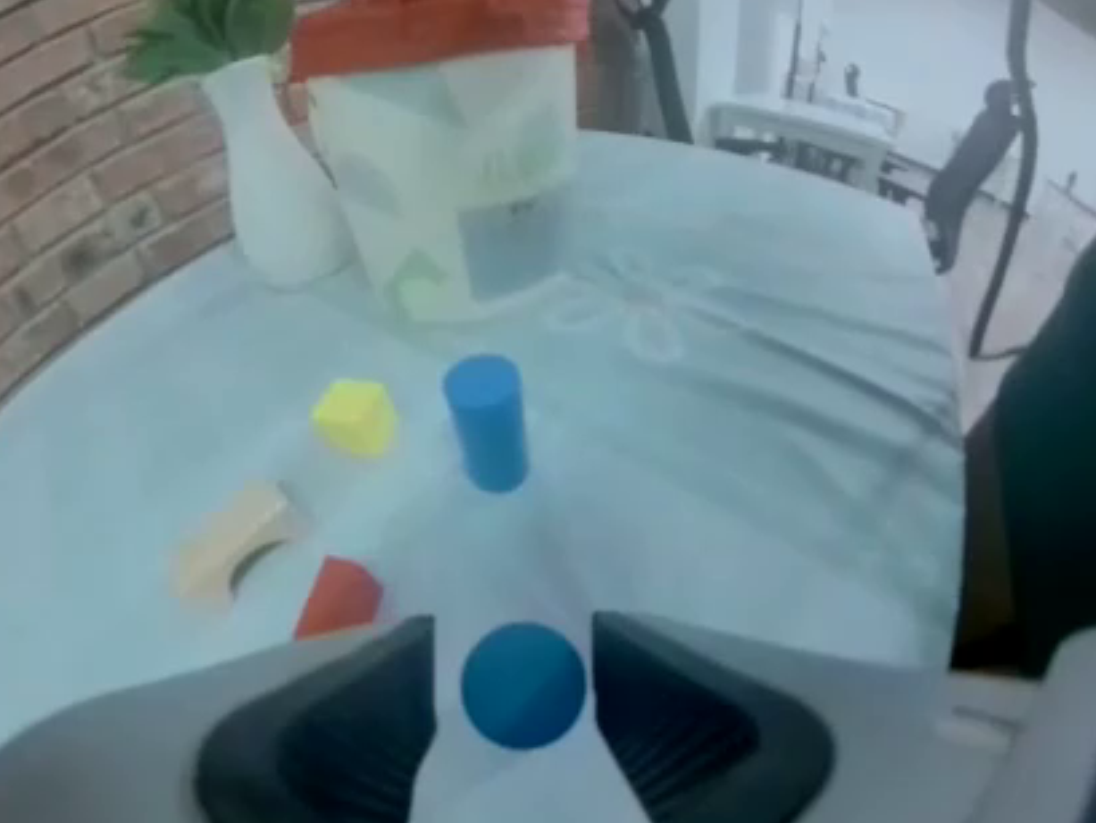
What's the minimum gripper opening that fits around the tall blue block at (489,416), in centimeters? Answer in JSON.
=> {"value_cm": 2.8}
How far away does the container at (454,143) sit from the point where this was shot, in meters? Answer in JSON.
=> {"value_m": 0.201}
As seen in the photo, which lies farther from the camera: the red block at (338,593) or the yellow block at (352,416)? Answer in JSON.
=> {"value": "yellow block"}
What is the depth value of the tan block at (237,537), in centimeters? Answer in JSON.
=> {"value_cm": 16.0}
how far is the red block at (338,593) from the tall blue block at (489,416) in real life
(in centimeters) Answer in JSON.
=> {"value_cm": 9.0}
